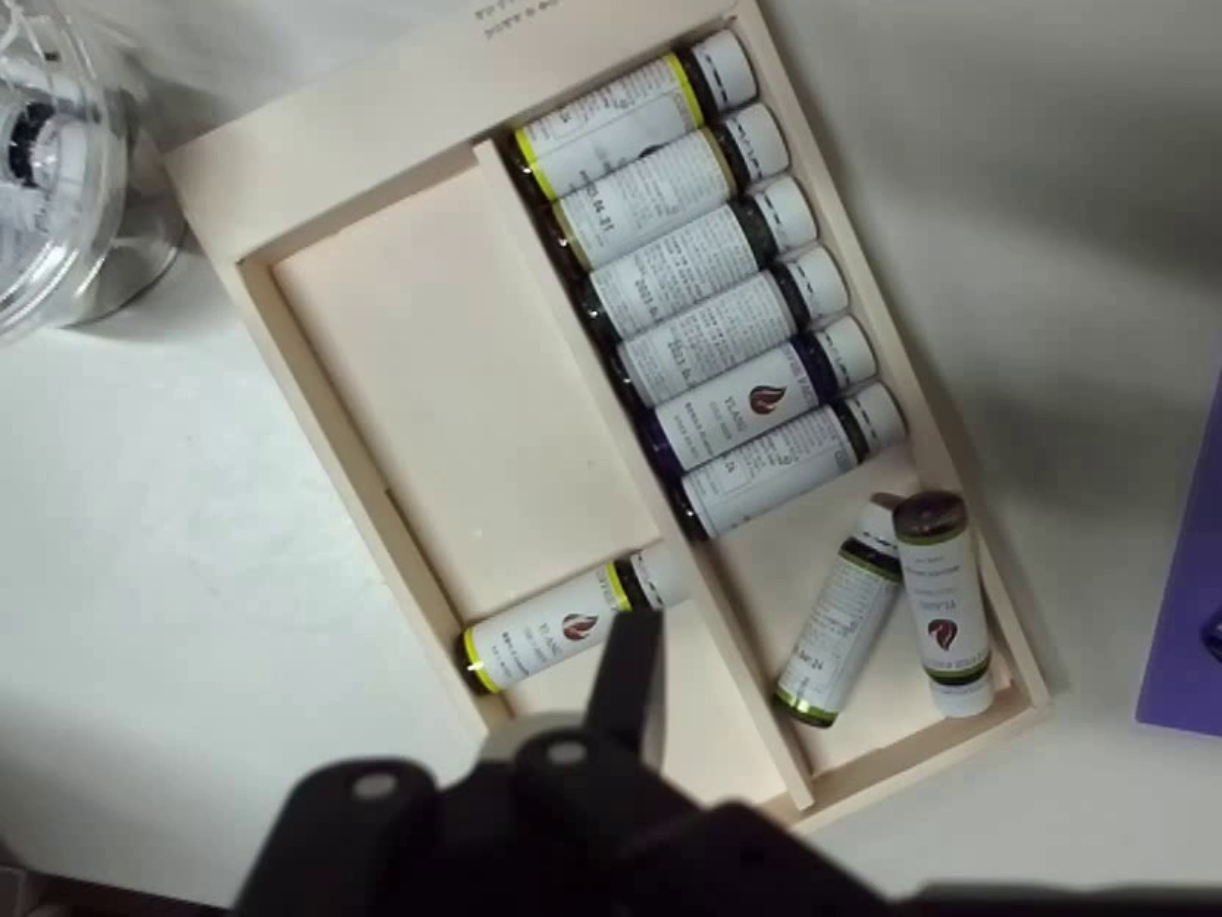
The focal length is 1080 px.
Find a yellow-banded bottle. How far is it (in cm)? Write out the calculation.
Pixel: (554, 629)
Edge pixels: (464, 668), (668, 574)
Span in pixels = √((668 − 464)² + (668 − 574)²) = 225 px
Physical span ≈ 7.4 cm
Depth = focal length × physical span ÷ span in pixels = 1080 × 7.4 ÷ 225 = 35.5 cm
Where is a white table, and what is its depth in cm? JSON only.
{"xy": [135, 573], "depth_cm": 36.8}
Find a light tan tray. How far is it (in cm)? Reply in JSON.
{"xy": [442, 368], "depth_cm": 36.0}
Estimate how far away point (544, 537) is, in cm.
37.2
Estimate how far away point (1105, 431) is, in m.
0.383
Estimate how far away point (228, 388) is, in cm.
36.0
